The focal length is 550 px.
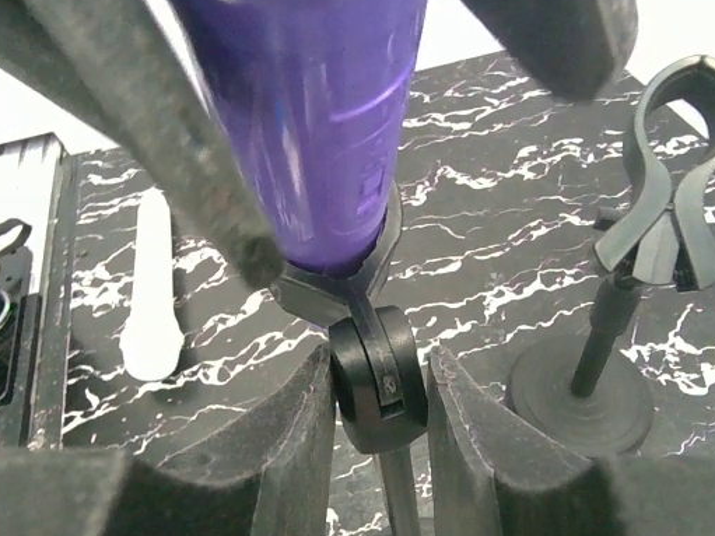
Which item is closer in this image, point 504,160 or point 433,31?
point 504,160

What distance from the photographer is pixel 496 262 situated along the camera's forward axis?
0.521 meters

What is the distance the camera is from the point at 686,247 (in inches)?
8.59

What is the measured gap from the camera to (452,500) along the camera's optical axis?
0.268 feet

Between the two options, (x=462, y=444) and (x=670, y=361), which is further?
(x=670, y=361)

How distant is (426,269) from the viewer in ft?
1.724

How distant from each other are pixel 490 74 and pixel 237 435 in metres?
0.733

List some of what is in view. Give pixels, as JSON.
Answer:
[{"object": "open clip", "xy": [675, 177]}]

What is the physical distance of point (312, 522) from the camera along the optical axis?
8.9cm

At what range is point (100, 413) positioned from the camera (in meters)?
0.469

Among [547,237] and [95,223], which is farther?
[95,223]

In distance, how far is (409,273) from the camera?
52.6cm

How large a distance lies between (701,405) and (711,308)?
98 mm

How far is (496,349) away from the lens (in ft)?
1.505

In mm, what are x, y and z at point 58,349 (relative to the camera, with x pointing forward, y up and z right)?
(523, -76, -279)

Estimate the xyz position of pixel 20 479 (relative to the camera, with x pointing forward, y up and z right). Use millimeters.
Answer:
(33, -13, -20)

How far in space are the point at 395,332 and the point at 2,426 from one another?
0.480 meters

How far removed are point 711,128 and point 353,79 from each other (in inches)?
8.77
